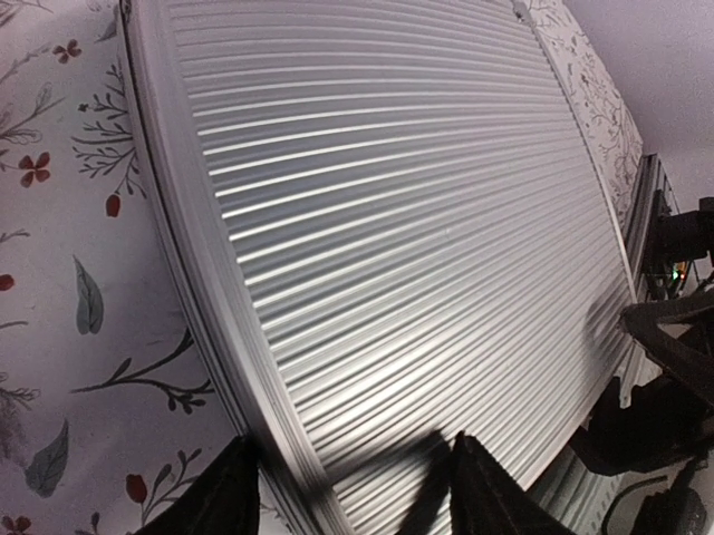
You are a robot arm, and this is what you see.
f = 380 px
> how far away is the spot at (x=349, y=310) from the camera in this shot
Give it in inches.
3.3 in
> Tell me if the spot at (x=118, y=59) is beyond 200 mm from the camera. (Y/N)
N
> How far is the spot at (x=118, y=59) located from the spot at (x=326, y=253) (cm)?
12.8 cm
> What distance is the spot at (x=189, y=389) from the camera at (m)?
0.119 m
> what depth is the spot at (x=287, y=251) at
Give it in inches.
3.1 in
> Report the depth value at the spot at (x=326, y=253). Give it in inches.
3.2 in
